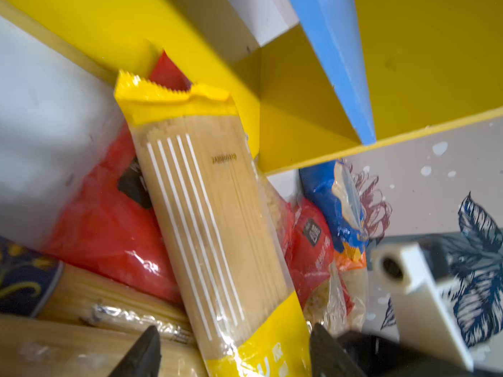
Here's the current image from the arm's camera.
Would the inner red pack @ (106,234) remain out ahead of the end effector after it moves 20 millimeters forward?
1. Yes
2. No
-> 1
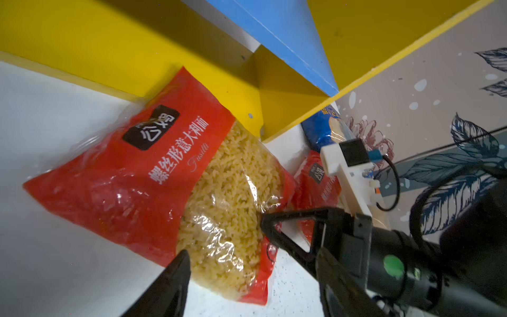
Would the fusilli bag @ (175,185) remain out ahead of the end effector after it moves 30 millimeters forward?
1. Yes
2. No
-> 1
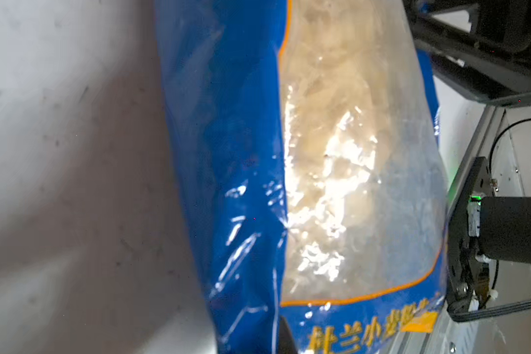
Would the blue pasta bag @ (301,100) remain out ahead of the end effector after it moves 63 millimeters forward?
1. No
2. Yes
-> 1
